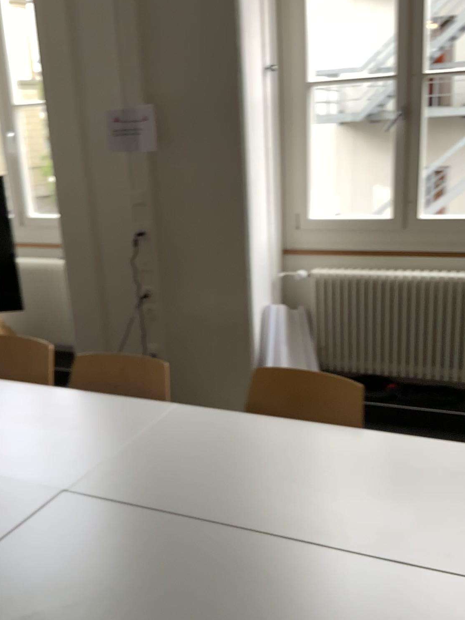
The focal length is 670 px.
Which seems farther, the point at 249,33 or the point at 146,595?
the point at 249,33

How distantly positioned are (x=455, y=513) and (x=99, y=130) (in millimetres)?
2851

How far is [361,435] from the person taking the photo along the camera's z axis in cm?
193

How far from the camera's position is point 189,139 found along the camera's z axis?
3.49 m

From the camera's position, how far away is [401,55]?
3500 mm

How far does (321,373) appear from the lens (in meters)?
2.33

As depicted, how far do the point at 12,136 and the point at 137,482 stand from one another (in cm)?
343

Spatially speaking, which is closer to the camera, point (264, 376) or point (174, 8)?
point (264, 376)

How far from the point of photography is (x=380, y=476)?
170 centimetres

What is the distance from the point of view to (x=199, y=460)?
1.84 m

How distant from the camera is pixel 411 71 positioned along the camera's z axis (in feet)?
11.5

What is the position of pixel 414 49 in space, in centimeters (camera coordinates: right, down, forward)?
(93, -133, 348)

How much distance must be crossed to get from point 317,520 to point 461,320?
2.37 meters

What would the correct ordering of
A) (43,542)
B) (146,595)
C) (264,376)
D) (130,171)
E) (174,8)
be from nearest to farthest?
(146,595) → (43,542) → (264,376) → (174,8) → (130,171)

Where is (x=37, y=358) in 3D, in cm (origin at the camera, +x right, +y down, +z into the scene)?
(-79, 19, 270)

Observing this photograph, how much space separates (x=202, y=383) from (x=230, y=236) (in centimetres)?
85

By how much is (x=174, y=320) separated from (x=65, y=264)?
758mm

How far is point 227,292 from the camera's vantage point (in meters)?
3.65

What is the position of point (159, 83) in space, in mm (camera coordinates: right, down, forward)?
(-379, -1162, 3493)

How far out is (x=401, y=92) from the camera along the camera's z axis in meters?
3.54

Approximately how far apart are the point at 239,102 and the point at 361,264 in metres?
1.13

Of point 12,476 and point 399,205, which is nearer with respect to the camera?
point 12,476

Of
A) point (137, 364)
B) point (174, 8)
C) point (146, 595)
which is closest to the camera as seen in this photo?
point (146, 595)
